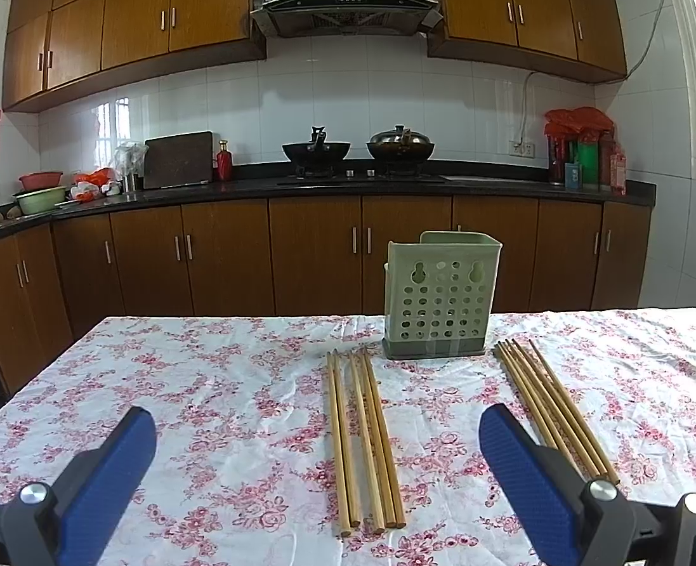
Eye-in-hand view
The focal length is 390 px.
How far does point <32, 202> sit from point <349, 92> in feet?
6.3 feet
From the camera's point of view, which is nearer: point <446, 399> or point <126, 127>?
point <446, 399>
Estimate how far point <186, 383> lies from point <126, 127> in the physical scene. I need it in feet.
7.2 feet
